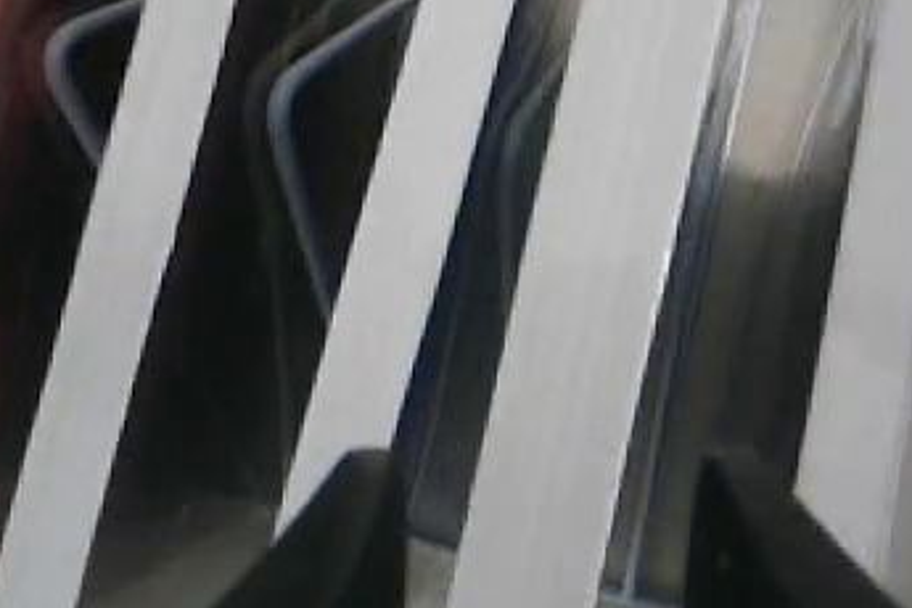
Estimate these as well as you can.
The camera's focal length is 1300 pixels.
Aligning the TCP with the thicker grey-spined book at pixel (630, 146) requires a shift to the right.
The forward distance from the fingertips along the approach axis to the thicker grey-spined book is 5 centimetres.
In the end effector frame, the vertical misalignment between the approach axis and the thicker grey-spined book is 2 centimetres up.
